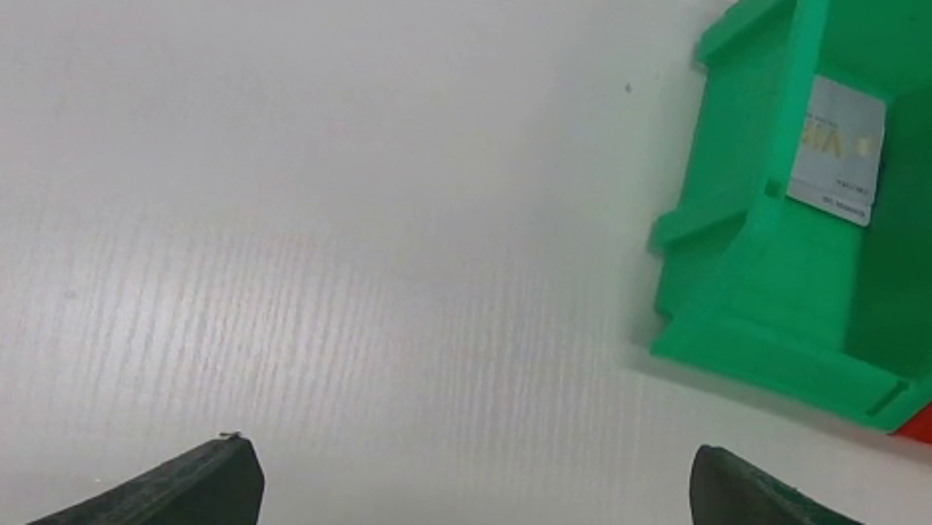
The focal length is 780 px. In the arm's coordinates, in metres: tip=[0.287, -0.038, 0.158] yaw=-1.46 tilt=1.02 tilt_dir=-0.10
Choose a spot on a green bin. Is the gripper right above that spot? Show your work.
Green bin: at (847, 317)
Going straight down, the gripper lands at: (359, 448)
Error right in the picture ≈ 0.225 m
Error up in the picture ≈ 0.062 m
Picture right, in the arm's axes = (cos(yaw), sin(yaw)) = (cos(-1.46), sin(-1.46)) = (0.111, -0.994)
Picture up, in the arm's axes = (-sin(yaw), cos(yaw)) = (0.994, 0.111)
Move = error right · picture right + error up · picture up = 0.225 · (0.111, -0.994) + 0.062 · (0.994, 0.111) = (0.087, -0.217) m
New position = tip + move = (0.287, -0.038) + (0.087, -0.217) = (0.374, -0.255) m
Length of the move = √(0.087² + (-0.217)²) = 0.234 m
Lined up (within 0.02 m)? 0.234 ≥ 0.02, so no
